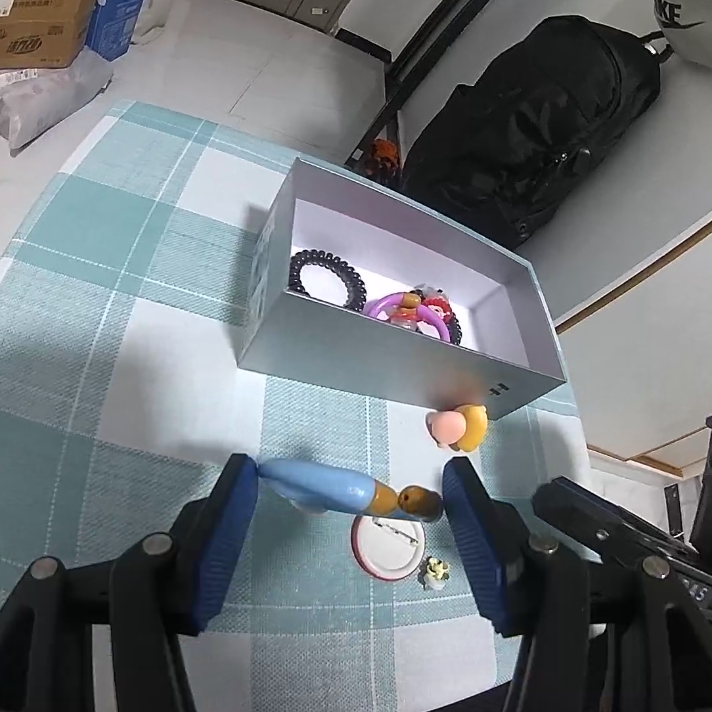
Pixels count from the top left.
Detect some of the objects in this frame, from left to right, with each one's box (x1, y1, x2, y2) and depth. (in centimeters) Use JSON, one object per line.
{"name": "gray rectangular box", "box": [238, 158, 566, 419], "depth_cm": 26.7}
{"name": "black coiled hair tie", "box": [288, 250, 367, 313], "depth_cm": 24.7}
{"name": "white round pin badge", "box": [351, 516, 425, 582], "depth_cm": 18.3}
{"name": "purple ring", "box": [365, 293, 451, 342], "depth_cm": 24.8}
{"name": "black backpack", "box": [402, 16, 671, 249], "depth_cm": 44.1}
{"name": "small yellow figurine", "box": [422, 556, 450, 591], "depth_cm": 18.4}
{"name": "pink and yellow toy", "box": [426, 405, 488, 453], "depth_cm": 22.5}

